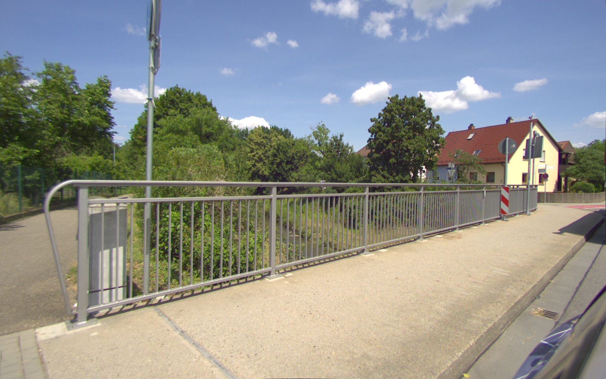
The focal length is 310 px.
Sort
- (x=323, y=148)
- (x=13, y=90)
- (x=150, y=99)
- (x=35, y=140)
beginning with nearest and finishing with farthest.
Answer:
(x=150, y=99), (x=13, y=90), (x=35, y=140), (x=323, y=148)

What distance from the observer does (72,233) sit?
8.43 metres

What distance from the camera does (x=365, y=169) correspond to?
4232 centimetres

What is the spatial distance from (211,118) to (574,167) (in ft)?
137

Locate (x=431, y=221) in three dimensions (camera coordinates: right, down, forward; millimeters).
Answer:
(3325, 866, 7830)

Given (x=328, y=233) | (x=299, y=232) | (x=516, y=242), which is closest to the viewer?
(x=516, y=242)

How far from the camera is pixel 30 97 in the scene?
1533 centimetres

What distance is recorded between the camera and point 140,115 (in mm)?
59281

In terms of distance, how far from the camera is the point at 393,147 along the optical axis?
33.0 meters

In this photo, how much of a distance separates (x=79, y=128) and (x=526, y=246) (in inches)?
793

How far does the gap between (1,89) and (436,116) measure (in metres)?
35.7

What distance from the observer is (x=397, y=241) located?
90.5 feet

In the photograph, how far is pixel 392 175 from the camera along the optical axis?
33.5 m

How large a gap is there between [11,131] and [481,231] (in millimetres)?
18798

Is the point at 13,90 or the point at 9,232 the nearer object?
the point at 9,232

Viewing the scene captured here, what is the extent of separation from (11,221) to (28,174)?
480cm

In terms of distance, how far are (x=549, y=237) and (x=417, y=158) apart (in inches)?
1050

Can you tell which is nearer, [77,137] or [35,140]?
[35,140]

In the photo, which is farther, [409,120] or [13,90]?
[409,120]

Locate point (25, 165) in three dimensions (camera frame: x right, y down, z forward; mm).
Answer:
(-12162, -887, 13928)

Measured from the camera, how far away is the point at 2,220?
32.5 feet

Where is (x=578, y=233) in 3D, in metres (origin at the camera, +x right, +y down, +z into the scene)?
(7.72, 1.27, 8.66)

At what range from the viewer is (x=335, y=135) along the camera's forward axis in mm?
48842
